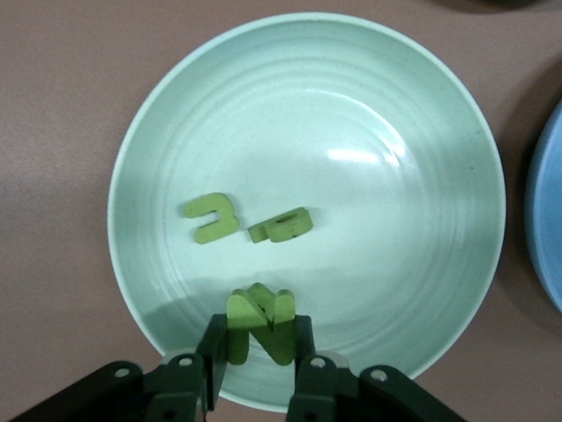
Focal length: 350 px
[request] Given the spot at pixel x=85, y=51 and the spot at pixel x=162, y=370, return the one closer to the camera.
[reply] the spot at pixel x=162, y=370
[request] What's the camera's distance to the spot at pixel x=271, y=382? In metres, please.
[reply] 0.186 meters
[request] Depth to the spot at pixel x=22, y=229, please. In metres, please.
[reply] 0.181 meters
